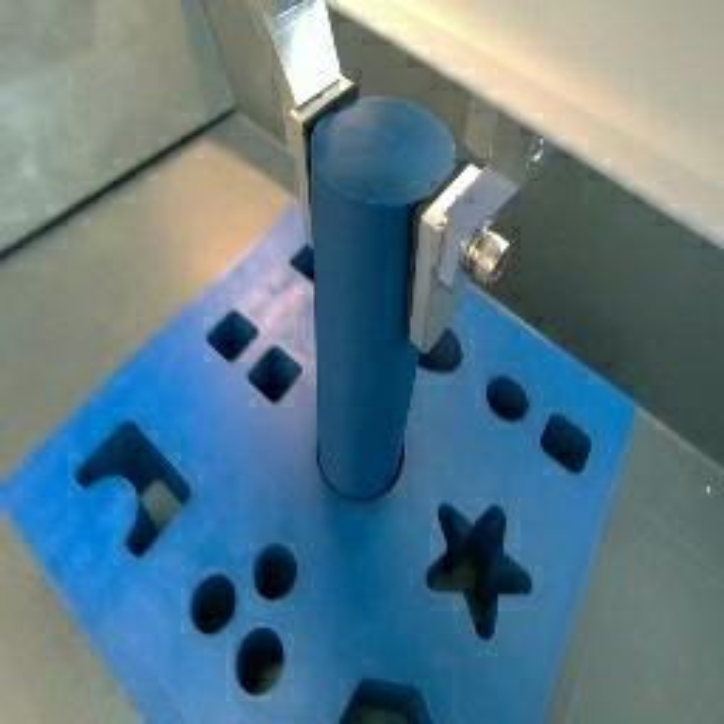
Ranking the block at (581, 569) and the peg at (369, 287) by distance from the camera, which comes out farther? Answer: the block
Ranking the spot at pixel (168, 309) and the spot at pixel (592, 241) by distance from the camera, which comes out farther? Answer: the spot at pixel (168, 309)
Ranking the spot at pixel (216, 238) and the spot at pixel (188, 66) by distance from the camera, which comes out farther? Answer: the spot at pixel (188, 66)
